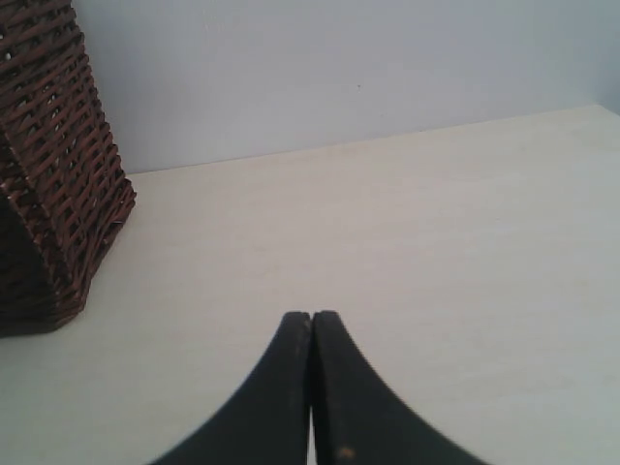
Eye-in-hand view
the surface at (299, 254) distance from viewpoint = 47.3 cm
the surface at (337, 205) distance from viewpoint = 54.3 cm
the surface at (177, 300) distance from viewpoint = 43.6 cm
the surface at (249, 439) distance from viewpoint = 6.6 cm
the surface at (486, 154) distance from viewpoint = 60.4 cm
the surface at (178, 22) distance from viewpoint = 58.7 cm
